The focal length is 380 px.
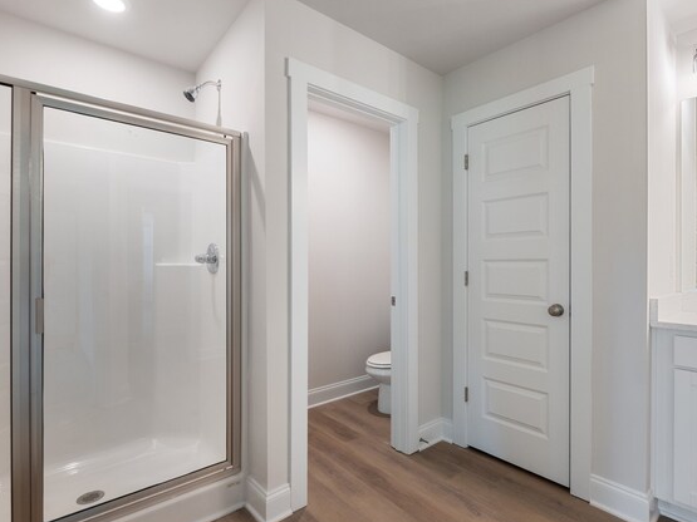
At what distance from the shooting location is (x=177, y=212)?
7.24ft

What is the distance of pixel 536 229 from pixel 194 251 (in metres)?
1.89

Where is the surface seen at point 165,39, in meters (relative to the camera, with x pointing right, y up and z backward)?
(-1.03, 1.24, -2.23)

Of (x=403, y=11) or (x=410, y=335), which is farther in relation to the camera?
(x=410, y=335)

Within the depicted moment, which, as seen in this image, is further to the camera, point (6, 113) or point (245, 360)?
point (245, 360)

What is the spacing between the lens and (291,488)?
1.79 meters

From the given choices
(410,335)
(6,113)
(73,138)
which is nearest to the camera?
(6,113)

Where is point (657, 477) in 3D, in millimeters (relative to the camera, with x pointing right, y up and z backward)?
(1401, -984, -1682)

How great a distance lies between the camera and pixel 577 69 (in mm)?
1921

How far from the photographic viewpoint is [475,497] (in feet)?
6.16

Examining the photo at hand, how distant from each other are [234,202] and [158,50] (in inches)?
46.7

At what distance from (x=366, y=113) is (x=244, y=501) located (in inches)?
84.1

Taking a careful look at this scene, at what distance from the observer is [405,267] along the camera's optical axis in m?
2.36

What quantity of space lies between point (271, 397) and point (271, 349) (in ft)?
0.72

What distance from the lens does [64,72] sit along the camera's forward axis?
217 cm

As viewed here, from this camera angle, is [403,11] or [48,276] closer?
[48,276]

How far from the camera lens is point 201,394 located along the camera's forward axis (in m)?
2.06

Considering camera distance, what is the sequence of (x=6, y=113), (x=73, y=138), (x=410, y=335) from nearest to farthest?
(x=6, y=113), (x=73, y=138), (x=410, y=335)

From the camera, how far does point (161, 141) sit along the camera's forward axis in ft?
6.48

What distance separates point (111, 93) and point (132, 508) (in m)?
2.18

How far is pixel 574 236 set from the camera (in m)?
1.91

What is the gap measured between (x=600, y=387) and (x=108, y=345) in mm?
2524

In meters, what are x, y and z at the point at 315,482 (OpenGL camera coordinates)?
(-0.17, -1.19, -2.03)
